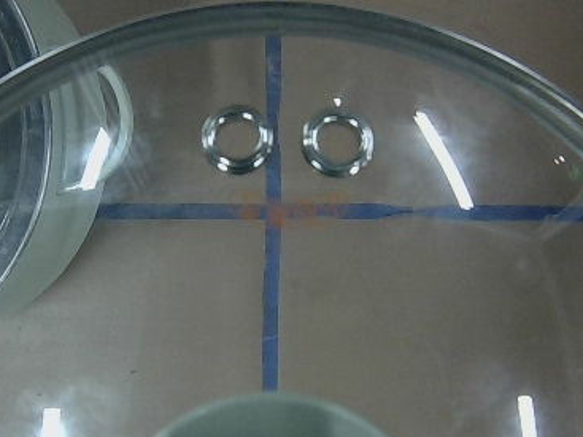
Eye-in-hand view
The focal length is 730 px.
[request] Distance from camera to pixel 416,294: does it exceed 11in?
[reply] yes
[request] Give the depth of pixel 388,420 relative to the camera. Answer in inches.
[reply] 19.2in
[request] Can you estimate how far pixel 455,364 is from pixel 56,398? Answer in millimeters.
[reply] 267mm
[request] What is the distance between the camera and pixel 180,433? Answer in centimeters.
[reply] 14.8cm
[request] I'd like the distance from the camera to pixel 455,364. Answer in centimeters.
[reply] 48.7cm
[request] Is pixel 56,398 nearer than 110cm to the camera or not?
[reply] yes
